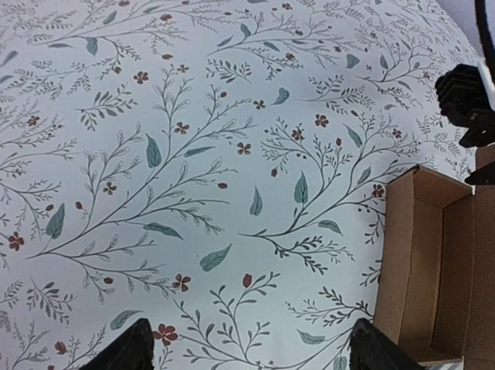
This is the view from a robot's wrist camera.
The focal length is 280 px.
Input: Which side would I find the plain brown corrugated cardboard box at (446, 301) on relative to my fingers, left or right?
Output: right
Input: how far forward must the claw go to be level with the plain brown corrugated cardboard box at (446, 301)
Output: 10.5 cm
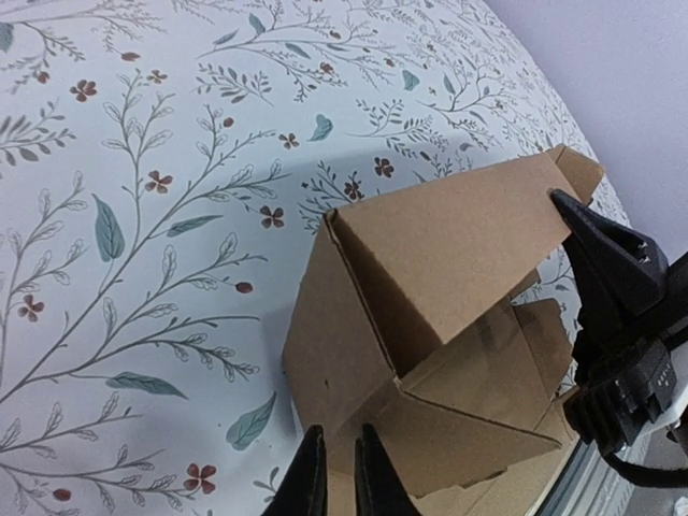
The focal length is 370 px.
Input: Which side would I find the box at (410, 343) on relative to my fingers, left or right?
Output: right
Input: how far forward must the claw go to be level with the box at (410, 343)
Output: 1.3 cm
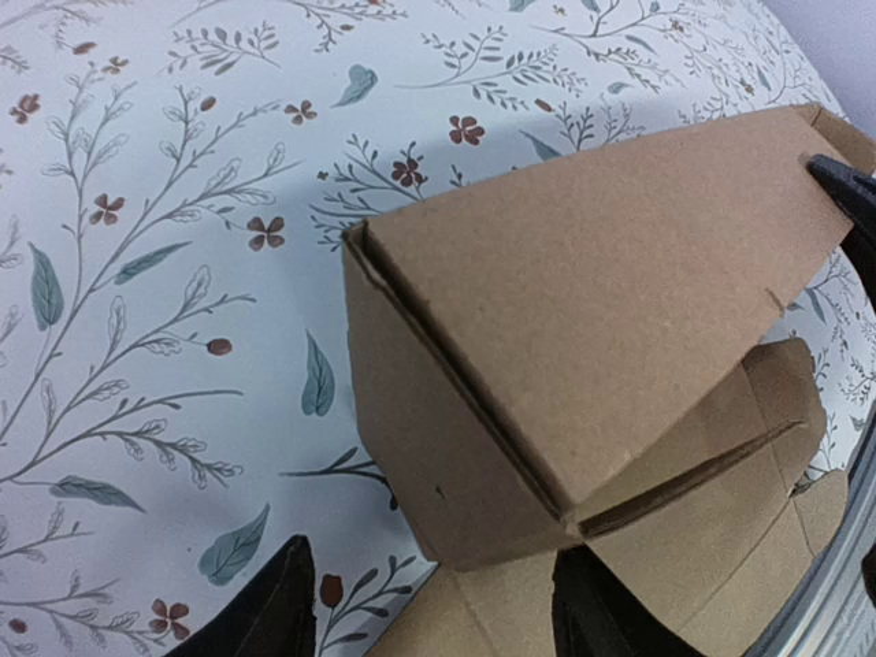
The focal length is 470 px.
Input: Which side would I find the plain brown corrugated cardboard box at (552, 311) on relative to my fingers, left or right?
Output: right
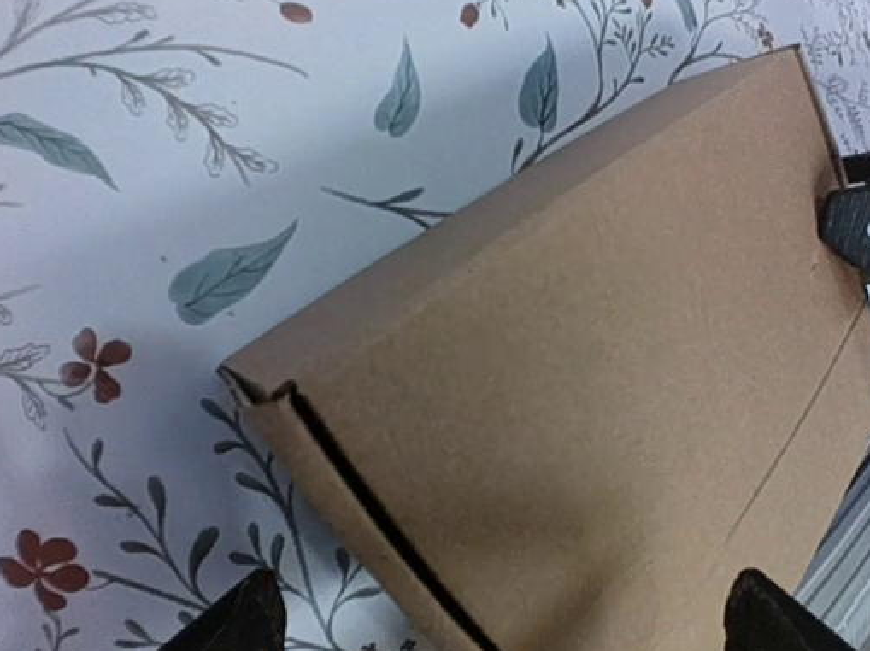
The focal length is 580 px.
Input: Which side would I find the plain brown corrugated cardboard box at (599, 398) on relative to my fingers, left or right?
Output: right
